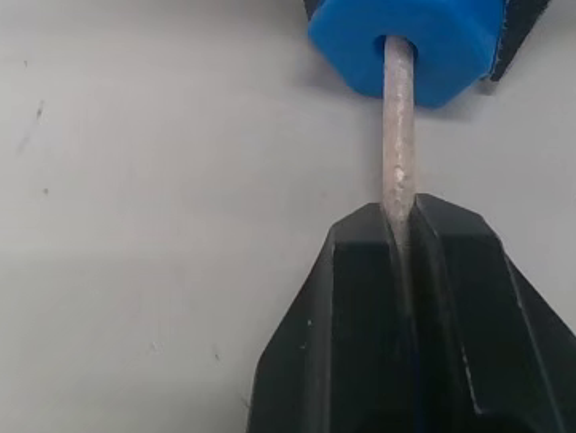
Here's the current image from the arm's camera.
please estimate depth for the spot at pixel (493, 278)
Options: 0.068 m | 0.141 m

0.068 m

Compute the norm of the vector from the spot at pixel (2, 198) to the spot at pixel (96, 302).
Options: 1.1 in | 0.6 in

1.1 in

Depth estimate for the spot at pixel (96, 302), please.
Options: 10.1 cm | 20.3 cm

10.1 cm

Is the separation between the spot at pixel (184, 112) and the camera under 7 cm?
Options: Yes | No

No

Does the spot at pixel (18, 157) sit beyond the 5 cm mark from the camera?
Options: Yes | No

Yes

